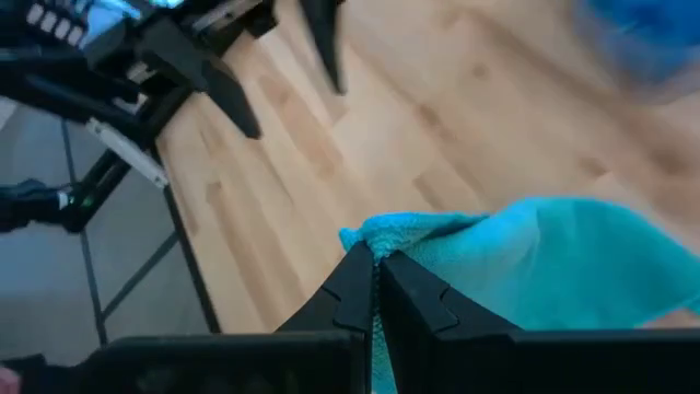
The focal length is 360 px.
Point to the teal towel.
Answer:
(366, 232)

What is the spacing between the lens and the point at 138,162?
0.60 m

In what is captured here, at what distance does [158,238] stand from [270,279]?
1.77 meters

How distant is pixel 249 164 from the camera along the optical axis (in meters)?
0.52

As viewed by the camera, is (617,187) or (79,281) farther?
(79,281)

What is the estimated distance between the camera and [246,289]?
1.537 feet

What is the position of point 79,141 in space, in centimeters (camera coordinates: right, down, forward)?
(-205.8, -42.3, 269.5)

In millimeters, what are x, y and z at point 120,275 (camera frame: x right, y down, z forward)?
(-1327, 456, 2060)

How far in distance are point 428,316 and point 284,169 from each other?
16.95 inches

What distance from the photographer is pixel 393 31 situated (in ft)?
1.44

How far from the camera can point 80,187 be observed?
71.3cm

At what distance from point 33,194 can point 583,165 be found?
33.67 inches

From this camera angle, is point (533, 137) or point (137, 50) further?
point (533, 137)

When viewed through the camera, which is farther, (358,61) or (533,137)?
(358,61)

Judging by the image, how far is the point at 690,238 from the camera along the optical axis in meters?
0.26

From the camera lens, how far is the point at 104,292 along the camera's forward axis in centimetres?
210.8

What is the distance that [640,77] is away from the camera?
0.980 feet

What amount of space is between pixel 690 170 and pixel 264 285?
0.43 metres
